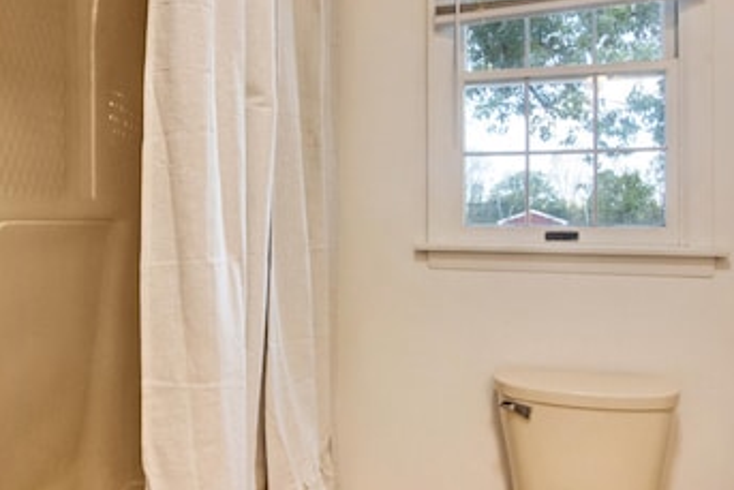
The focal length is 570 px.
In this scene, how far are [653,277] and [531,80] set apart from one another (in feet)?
2.09

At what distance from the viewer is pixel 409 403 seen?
5.60 ft

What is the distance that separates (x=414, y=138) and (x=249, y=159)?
0.76 metres

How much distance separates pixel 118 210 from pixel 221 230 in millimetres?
415

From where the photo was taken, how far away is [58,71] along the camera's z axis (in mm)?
1211

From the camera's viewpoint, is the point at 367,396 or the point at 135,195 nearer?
the point at 135,195

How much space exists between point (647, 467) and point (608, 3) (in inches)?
46.7

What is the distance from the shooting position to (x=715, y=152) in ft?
4.91

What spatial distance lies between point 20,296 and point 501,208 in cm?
124

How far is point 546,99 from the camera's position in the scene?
5.35 ft

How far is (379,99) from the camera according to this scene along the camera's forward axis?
5.61 ft

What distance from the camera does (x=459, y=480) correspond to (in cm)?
167

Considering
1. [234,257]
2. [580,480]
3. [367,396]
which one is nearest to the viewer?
[234,257]

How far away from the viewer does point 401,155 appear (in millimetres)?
1699

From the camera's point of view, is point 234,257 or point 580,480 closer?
point 234,257

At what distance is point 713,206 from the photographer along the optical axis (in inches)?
59.0

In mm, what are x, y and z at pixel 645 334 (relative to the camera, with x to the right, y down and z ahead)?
(738, 236, 1535)

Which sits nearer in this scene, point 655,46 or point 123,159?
point 123,159

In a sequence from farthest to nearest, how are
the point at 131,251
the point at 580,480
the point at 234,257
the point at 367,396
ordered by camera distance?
the point at 367,396 → the point at 580,480 → the point at 131,251 → the point at 234,257

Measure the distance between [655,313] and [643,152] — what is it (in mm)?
436

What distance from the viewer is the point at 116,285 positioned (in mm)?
1156

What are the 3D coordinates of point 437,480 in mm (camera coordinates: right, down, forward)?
(205, 685, 1690)

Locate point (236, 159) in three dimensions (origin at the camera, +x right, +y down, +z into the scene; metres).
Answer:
(-0.22, -0.14, 0.95)
